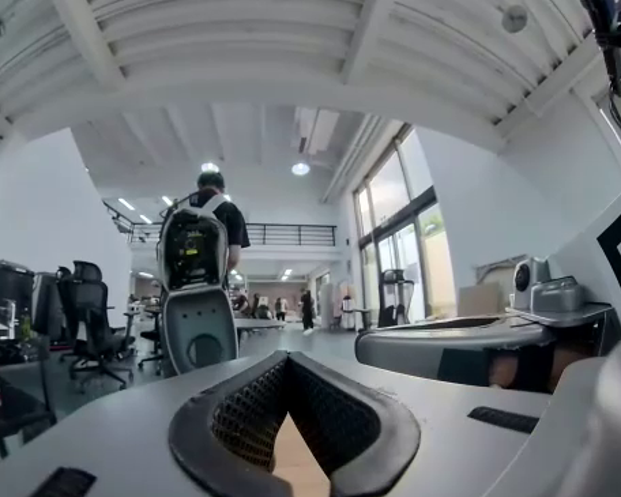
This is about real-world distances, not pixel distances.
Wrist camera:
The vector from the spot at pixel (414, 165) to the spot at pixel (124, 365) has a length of 5.72 m.
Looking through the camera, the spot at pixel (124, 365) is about 1.60 m away.
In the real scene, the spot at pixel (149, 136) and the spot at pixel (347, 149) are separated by 5.67 m, point to point.
